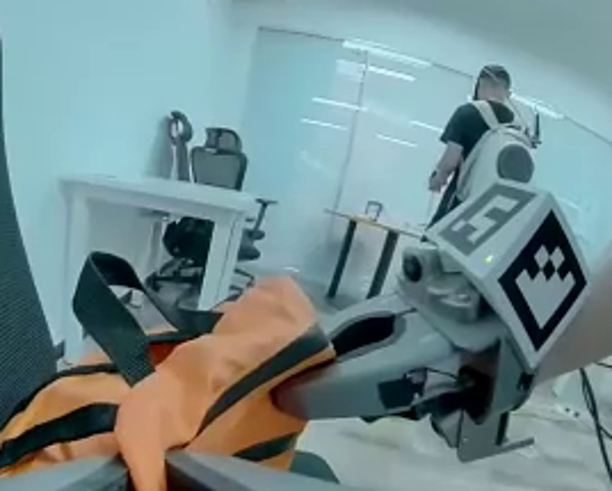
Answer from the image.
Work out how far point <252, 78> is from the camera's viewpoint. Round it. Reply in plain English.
About 3.5 m from the camera.
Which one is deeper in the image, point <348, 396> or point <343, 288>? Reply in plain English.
My answer is point <343, 288>.
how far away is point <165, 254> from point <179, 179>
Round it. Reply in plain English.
It's about 0.5 m.
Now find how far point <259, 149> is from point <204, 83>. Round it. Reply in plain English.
roughly 1.1 m
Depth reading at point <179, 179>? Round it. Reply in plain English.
About 2.2 m from the camera.
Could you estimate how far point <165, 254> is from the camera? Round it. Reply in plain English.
The depth is 2.3 m.
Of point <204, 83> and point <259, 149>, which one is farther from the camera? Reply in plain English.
That's point <259, 149>.
